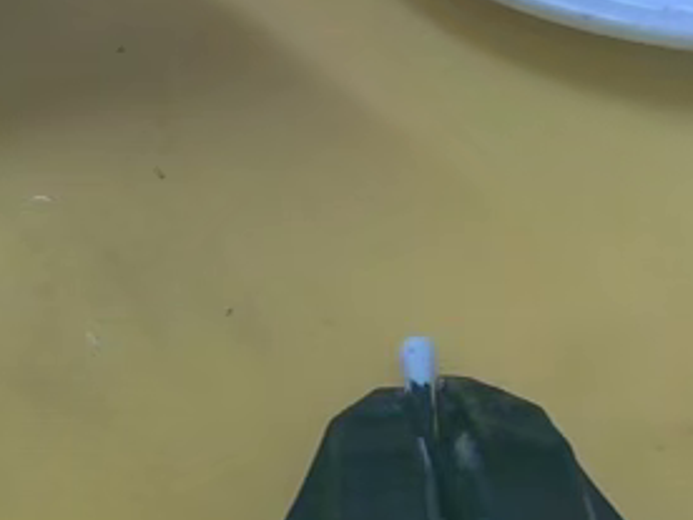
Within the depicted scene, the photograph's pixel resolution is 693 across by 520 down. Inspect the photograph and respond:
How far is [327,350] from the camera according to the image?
11.1 cm

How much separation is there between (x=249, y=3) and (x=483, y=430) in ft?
0.329

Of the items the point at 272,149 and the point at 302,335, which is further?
the point at 272,149

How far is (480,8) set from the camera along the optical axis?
161 millimetres

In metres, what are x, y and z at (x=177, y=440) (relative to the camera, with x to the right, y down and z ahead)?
(-0.018, 0.019, 0.102)

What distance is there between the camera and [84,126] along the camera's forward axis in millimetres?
137

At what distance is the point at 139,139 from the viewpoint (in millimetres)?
135

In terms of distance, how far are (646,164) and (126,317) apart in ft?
0.240

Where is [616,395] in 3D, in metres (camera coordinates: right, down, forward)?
(0.030, 0.015, 0.107)

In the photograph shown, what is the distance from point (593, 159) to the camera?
137 millimetres

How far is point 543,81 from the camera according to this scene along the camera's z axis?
149 mm

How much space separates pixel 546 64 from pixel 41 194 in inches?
3.03

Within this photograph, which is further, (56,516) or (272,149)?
(272,149)

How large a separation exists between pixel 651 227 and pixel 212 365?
2.34 inches

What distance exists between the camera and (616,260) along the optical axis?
122mm

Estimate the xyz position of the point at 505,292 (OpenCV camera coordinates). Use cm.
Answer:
(1.9, 0.4, 11.8)

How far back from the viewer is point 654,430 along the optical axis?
0.104m

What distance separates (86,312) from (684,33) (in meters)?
0.088

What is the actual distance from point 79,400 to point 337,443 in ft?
0.115

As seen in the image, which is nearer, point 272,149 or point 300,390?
point 300,390

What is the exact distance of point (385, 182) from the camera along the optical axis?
131 millimetres
